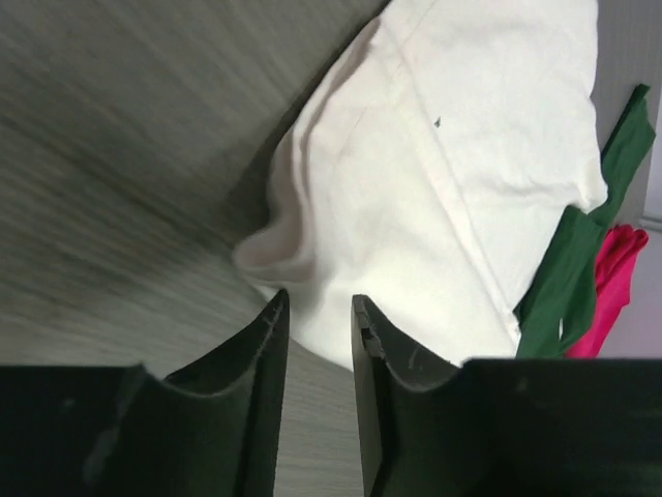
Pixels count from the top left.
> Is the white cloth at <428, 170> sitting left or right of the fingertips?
right
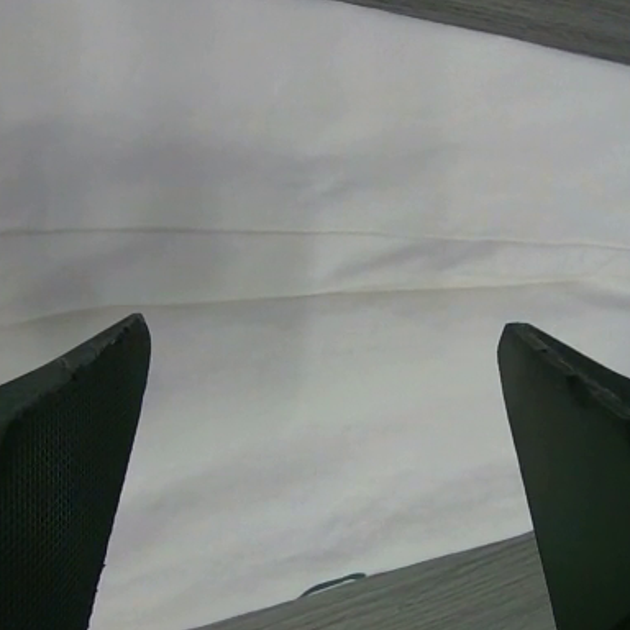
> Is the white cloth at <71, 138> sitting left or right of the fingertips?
left
